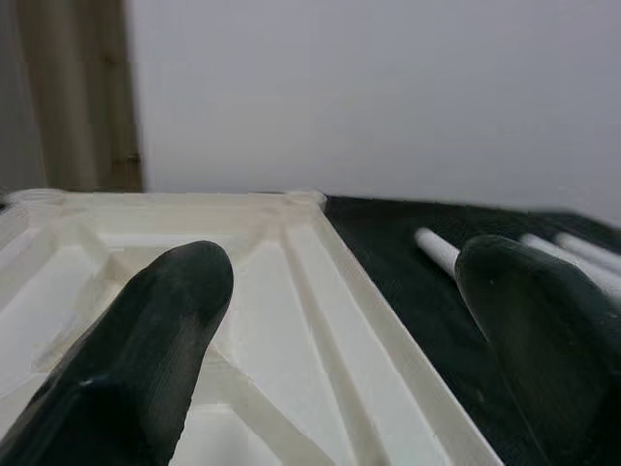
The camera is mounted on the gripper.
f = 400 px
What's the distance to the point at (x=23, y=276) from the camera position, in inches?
11.7 inches
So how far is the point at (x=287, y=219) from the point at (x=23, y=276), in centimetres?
22.4 centimetres
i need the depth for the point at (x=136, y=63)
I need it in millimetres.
478 millimetres
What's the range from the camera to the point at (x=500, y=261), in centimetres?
8.3 centimetres
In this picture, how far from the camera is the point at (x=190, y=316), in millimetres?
72 millimetres
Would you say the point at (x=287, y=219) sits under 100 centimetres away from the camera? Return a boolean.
true
